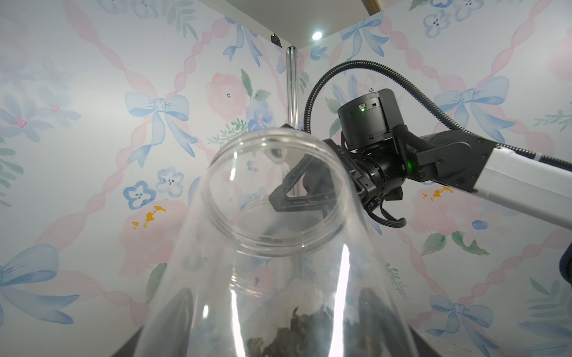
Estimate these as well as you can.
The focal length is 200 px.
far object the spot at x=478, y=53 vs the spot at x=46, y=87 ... The spot at x=478, y=53.
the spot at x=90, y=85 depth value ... 15.3 inches.
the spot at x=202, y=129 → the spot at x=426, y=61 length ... 26.3 inches.
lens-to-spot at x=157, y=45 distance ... 18.8 inches.
